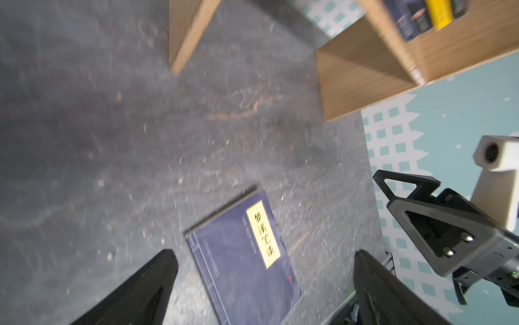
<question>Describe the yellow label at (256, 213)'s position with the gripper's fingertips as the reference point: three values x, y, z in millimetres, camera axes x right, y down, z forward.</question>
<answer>-8, 32, 190</answer>
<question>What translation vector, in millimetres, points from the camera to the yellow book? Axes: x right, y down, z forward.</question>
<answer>181, -138, 184</answer>
